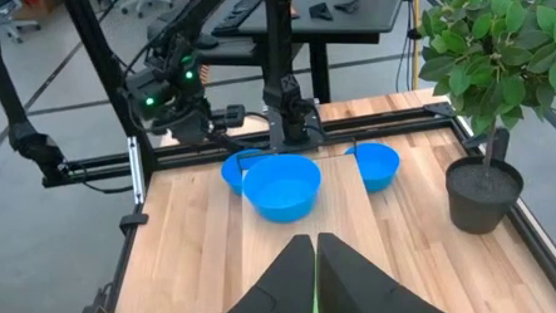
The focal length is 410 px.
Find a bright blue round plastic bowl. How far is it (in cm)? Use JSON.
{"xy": [284, 179], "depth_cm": 64.5}
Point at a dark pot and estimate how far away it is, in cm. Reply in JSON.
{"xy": [482, 205], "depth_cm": 65.5}
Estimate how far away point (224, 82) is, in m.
3.028
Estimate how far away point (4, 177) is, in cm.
255.2
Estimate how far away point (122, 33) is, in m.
3.857
